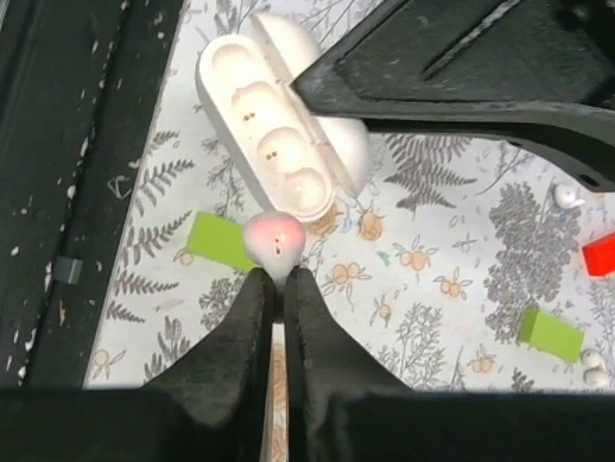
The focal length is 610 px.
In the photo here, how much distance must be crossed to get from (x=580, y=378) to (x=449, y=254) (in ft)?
0.52

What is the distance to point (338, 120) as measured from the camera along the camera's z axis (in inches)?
7.07

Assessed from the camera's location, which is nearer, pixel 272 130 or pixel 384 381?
pixel 384 381

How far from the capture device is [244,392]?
0.08 m

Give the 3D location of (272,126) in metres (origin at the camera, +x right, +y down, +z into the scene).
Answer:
(-0.011, -0.034, 0.193)

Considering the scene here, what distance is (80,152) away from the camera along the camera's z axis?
33.2cm

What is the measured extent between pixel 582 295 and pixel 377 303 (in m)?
0.19

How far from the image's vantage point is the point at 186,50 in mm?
359

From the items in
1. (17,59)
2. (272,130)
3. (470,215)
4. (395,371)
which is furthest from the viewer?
(470,215)

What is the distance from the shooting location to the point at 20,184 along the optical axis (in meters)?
0.32

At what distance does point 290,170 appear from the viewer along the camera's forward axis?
0.639 ft

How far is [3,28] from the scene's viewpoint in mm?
316

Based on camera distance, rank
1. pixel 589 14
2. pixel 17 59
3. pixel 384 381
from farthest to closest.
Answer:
pixel 17 59 > pixel 589 14 > pixel 384 381

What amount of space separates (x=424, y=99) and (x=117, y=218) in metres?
0.22

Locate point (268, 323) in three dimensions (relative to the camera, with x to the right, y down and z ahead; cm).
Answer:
(-0.7, 1.6, 10.5)

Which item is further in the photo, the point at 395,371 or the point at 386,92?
the point at 395,371

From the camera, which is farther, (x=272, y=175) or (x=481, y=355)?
(x=481, y=355)

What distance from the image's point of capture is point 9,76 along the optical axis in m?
0.32

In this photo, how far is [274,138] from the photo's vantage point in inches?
7.62

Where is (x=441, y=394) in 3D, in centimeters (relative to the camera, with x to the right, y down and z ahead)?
(0.7, 0.9, 3.5)

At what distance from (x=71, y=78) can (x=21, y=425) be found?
335 mm

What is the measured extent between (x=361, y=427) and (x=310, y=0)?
15.58 inches

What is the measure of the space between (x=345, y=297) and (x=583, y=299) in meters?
0.21
